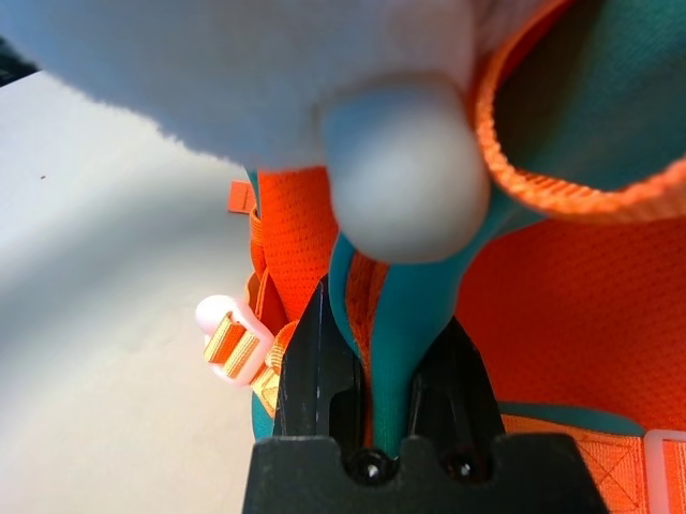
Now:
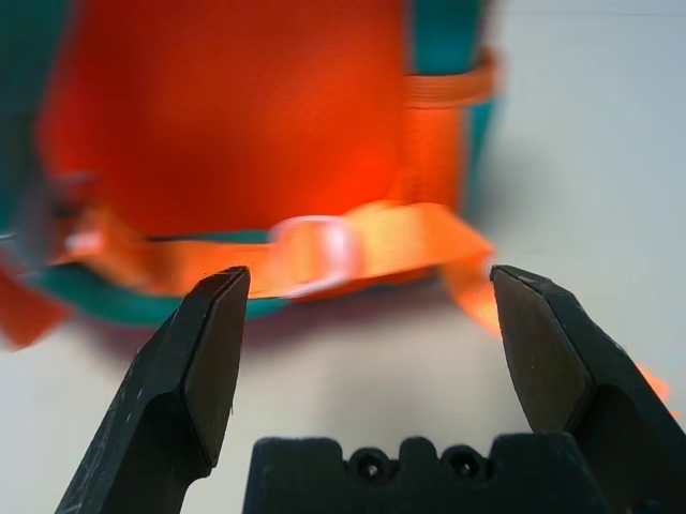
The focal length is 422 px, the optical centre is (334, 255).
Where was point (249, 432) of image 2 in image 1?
out of view
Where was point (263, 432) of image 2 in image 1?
out of view
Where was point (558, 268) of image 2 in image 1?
out of view
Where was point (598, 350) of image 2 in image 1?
on the gripper
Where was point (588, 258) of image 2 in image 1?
out of view
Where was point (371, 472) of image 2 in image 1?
on the gripper
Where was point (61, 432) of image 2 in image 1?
out of view
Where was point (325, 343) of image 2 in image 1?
out of view
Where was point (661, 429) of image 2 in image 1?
on the gripper
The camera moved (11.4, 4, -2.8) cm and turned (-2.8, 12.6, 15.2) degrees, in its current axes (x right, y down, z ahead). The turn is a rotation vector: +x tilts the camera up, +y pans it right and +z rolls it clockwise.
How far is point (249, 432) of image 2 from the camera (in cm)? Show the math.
Match in image 1: out of view, so can't triangulate
Depth ≈ 19.5 cm
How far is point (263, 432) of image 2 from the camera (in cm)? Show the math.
Match in image 1: out of view, so can't triangulate
Depth ≈ 19.5 cm
